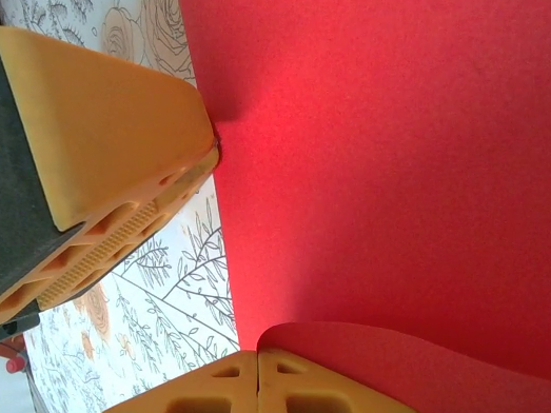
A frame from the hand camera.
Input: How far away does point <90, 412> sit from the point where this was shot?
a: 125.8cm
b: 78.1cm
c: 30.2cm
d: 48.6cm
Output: c
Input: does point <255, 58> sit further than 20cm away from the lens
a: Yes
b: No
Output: b
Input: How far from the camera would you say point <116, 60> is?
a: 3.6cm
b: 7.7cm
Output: b
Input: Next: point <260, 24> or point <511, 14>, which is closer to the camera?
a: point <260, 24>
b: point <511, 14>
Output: b
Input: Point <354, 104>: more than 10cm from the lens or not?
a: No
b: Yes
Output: a
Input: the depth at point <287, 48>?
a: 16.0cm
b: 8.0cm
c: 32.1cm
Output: b
